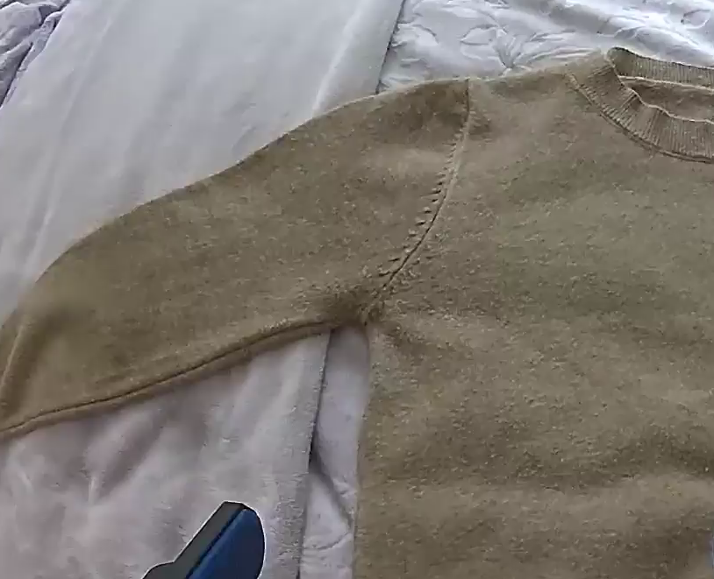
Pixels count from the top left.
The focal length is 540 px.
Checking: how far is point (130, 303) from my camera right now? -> It's about 14.0 inches away.
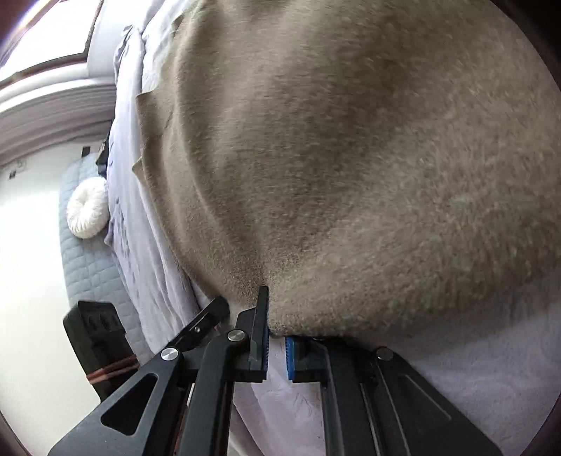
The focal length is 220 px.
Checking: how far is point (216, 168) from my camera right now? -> It's about 3.9 inches away.
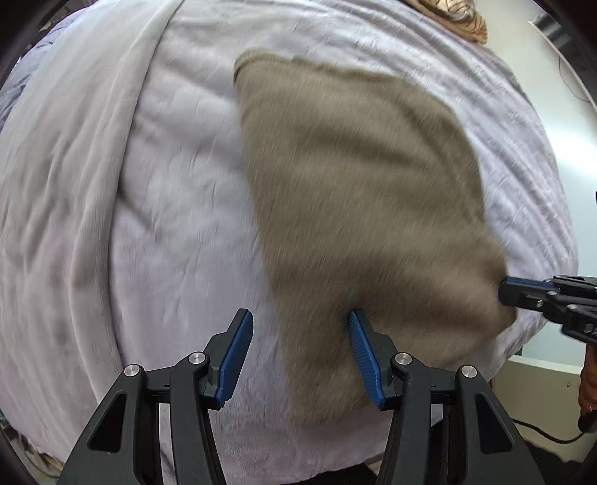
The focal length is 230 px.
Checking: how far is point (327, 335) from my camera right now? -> It's about 4.8 inches away.
